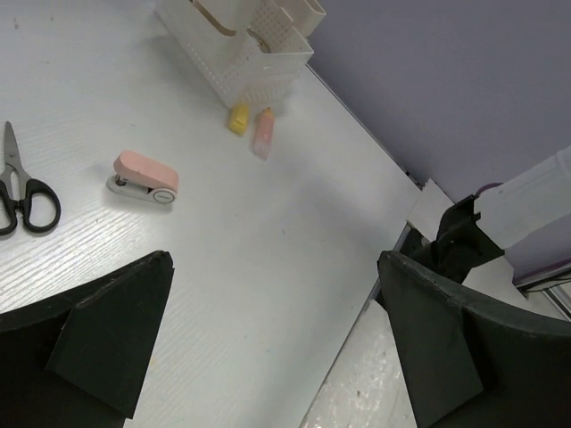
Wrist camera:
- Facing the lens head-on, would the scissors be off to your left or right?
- right
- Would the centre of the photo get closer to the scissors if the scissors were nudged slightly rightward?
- yes
